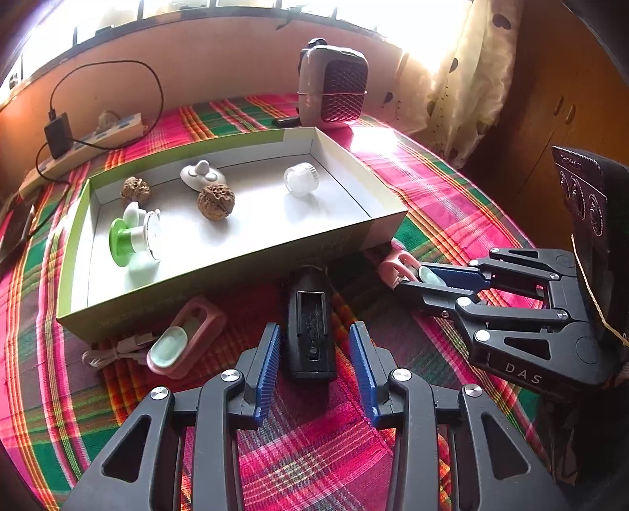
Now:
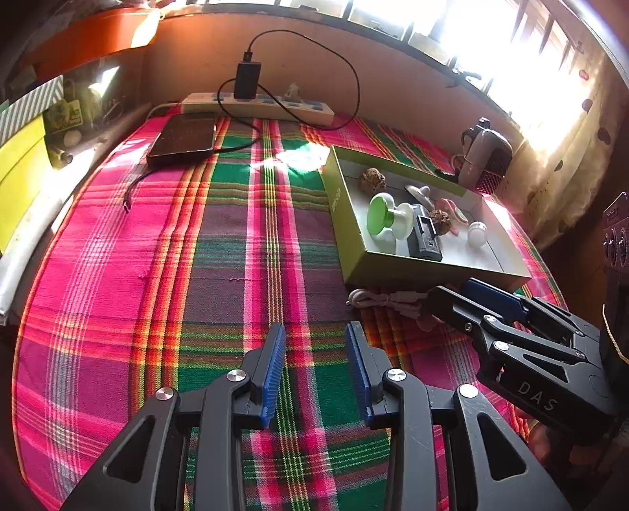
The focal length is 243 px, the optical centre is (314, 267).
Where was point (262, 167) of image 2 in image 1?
[54, 234]
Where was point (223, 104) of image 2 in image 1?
[44, 174]
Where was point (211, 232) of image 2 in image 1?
[23, 327]
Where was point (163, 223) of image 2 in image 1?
[5, 330]
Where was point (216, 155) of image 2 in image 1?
[31, 239]
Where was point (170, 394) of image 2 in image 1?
on the gripper
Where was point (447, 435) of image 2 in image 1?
on the gripper
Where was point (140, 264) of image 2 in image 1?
out of view
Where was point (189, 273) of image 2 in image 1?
[18, 370]
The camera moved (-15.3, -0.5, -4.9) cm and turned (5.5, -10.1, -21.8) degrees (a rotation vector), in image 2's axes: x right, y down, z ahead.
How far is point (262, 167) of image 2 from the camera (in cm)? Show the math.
Match in image 1: (54, 234)
Lens distortion: too large to triangulate
Depth ≈ 23.1 cm
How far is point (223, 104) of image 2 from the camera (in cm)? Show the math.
Match in image 1: (44, 174)
Lens distortion: too large to triangulate
Depth ≈ 29.4 cm
